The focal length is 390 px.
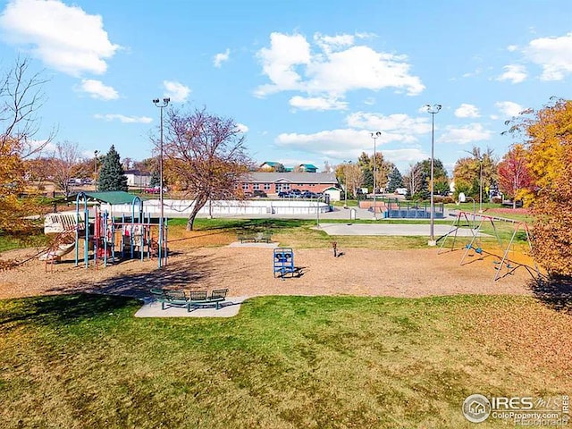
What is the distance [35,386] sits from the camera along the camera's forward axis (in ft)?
23.6

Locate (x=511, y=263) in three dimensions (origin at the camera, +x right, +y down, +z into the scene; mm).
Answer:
(11039, 2383, 19047)

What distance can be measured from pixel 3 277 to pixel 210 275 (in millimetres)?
8261

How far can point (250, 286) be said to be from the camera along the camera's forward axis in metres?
14.7

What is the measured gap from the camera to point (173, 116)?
1141 inches

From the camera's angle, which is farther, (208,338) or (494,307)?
(494,307)

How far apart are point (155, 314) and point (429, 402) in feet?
25.5

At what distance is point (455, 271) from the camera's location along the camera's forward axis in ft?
57.2

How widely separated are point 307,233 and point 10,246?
64.1 feet

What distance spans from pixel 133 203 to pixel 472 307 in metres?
16.6

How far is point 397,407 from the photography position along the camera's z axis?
6555mm

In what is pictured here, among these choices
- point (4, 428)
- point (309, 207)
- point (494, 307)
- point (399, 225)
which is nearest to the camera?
point (4, 428)

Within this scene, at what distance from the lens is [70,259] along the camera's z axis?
19891mm

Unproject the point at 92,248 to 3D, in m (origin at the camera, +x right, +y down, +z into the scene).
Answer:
(-11.19, 1.99, 22.52)

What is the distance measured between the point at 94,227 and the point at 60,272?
4.63 metres

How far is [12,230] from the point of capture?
28.3 feet

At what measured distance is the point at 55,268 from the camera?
17.6 metres

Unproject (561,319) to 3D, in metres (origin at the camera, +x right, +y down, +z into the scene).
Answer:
(7.77, 2.96, 10.98)

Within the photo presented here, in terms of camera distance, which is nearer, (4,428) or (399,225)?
(4,428)

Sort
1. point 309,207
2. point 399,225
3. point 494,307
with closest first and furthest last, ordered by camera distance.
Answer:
1. point 494,307
2. point 399,225
3. point 309,207

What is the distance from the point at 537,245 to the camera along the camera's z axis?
9.80 metres

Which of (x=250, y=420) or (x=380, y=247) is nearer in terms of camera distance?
(x=250, y=420)

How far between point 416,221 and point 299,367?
117 feet
